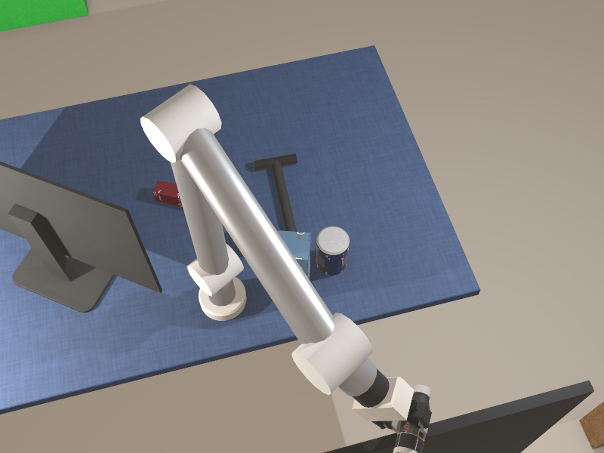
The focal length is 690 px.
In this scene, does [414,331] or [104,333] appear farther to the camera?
[414,331]

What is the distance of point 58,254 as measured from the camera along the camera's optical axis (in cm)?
151.6

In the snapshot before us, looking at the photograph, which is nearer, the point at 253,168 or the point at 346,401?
the point at 253,168

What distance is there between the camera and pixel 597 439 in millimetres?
2267

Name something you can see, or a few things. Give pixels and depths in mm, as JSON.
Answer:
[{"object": "can", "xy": [332, 250], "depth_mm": 1532}]

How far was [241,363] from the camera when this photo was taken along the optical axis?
2482mm

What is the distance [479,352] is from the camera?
2497 mm

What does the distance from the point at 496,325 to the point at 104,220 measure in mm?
1715

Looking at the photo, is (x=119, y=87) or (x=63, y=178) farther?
(x=119, y=87)

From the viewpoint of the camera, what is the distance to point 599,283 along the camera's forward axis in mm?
2632

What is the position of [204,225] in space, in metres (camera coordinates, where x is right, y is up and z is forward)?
(-0.175, 0.002, 1.234)

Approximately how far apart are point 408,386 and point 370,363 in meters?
0.09

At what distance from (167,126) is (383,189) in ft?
2.83

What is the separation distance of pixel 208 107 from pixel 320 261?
65.8 cm

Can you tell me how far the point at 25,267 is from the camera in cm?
162.8

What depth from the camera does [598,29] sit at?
331.4 centimetres

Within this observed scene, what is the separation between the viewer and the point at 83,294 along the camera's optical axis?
159.1 centimetres

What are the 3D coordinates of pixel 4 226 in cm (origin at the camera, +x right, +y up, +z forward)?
(-67.1, 0.1, 155.2)
